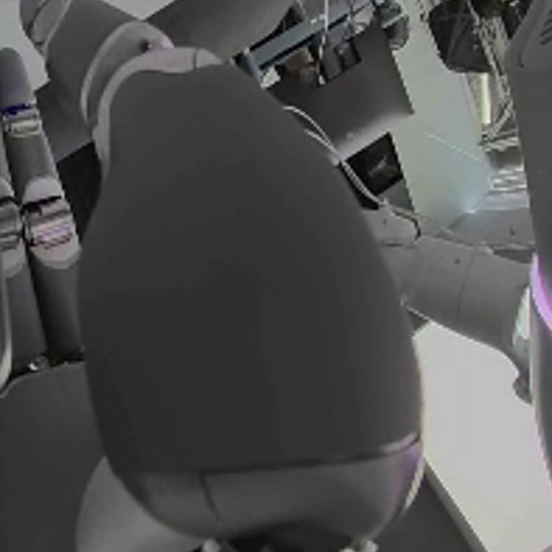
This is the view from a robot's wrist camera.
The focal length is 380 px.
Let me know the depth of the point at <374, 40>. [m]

1.470 m from the camera.

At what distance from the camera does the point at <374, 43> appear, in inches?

Depth: 57.9 in.

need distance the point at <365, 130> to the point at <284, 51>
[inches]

~16.5 in

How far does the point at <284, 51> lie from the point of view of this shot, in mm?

Close to 1381 mm.

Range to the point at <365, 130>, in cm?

It's roughly 153.2 cm from the lens.

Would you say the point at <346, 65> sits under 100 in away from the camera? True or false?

true

